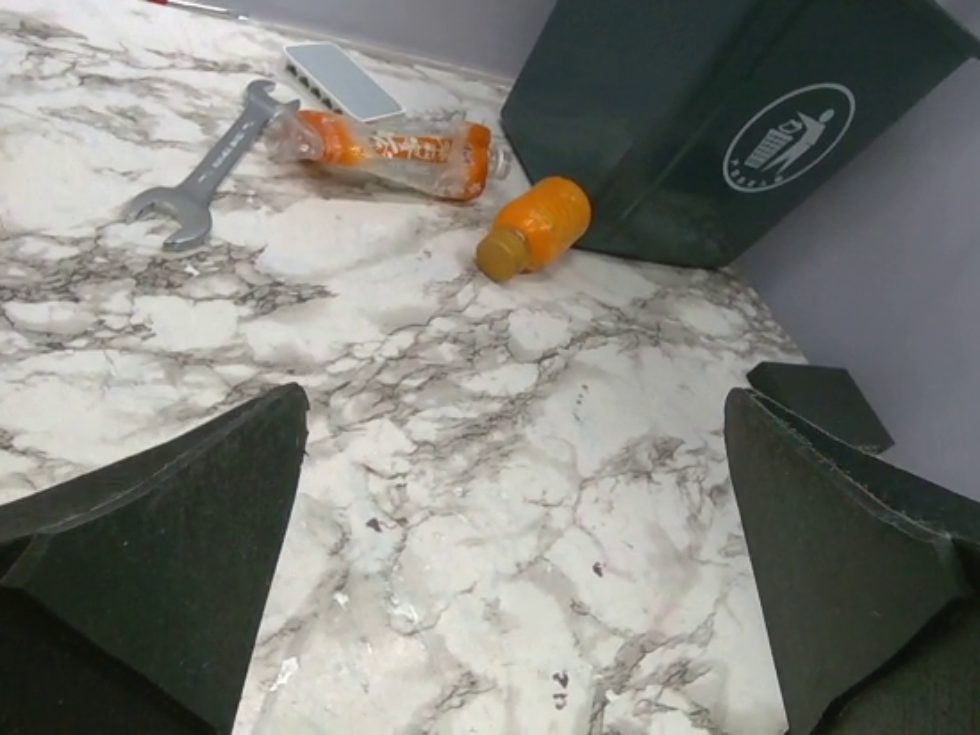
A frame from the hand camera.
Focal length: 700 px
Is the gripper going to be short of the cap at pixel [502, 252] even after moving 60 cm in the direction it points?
no
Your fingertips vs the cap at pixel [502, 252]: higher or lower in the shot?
lower
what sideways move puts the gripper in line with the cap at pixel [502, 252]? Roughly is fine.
left 3 cm
